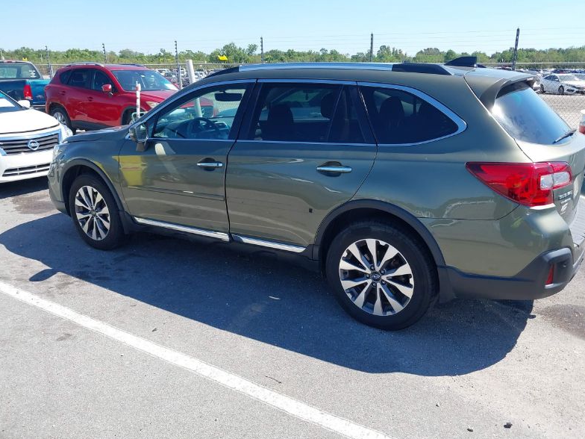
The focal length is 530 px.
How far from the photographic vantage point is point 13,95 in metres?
15.6

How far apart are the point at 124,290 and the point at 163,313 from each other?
61 centimetres

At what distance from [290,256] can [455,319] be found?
1343 mm

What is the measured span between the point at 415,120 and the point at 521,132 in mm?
671

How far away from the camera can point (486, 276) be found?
3358mm

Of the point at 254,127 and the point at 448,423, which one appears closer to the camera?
the point at 448,423

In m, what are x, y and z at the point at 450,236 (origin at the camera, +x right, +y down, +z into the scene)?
(1.01, 0.11, 3.37)

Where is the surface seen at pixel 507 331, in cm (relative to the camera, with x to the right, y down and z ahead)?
(155, 81, 379)

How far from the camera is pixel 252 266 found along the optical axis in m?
5.02

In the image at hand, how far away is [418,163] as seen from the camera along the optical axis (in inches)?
136

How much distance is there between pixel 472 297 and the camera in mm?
3496

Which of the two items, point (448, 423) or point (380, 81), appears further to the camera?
point (380, 81)

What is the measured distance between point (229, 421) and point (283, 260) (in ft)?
5.19

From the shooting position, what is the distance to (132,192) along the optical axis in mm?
4992

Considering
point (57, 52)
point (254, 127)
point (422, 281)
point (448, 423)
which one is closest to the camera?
point (448, 423)

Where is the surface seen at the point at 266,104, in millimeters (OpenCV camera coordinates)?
(-206, -918, 4241)

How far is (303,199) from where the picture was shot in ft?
12.8

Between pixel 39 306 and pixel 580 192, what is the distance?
4.25 meters

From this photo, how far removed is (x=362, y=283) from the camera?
381 centimetres

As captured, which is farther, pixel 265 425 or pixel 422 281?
pixel 422 281

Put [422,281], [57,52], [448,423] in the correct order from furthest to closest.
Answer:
1. [57,52]
2. [422,281]
3. [448,423]

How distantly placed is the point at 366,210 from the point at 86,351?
2.15 metres

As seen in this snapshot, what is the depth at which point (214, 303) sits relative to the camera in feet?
14.1
